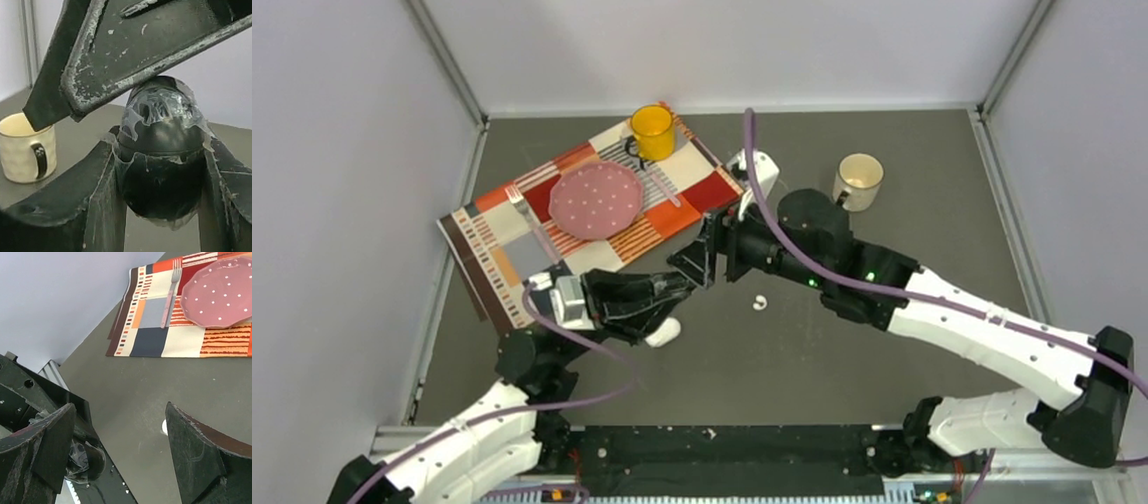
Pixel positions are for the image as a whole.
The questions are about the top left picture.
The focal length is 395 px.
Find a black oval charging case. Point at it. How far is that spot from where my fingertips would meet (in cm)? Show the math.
Where the fingertips would meet: at (162, 135), depth ≈ 14.9 cm
Black oval charging case: at (160, 168), depth ≈ 11.1 cm
Ahead = object depth − fingertip depth = 11.1 − 14.9 = -3.8 cm
Right of the fingertips ≈ -0.1 cm
Down from the fingertips ≈ 0.5 cm
Straight-line distance = √(ahead² + right² + down²) = √((-3.8)² + (-0.1)² + 0.5²) = 3.8 cm
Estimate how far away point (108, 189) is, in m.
0.091
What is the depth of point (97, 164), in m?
0.104
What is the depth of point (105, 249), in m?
0.085
